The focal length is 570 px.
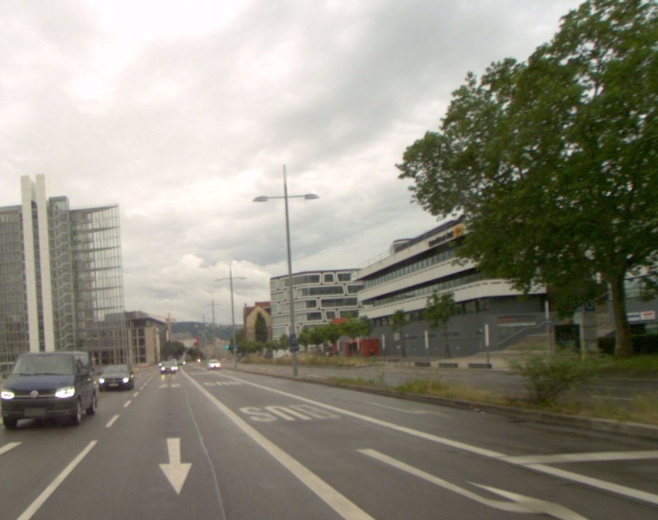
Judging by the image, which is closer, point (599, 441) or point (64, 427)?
point (599, 441)

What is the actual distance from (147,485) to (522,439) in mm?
8935

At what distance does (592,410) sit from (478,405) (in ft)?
13.4

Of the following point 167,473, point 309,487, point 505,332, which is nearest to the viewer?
point 309,487

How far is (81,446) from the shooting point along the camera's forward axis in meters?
10.2

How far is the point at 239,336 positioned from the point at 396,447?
67750mm

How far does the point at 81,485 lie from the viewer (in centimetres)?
680

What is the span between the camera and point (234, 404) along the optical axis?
2340 centimetres

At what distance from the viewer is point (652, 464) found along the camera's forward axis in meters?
10.2

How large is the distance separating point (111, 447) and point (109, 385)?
19.7 metres

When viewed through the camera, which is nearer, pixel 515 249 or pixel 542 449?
pixel 542 449

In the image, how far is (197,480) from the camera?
8.52m

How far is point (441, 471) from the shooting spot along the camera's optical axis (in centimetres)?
935

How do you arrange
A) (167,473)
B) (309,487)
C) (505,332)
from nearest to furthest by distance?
(309,487) < (167,473) < (505,332)

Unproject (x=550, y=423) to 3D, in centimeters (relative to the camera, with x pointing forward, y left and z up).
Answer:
(1356, -452, -360)

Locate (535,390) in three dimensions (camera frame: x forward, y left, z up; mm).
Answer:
(13818, -4250, -2949)

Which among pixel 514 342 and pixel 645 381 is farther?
pixel 514 342

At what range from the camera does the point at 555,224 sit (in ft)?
98.7

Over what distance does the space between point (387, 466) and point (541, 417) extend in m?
5.43

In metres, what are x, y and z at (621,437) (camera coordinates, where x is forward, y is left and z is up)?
(11.55, -4.96, -3.26)

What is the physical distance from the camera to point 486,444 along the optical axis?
40.2 ft

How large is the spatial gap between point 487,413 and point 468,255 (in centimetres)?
2213

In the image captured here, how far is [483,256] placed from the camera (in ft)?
113
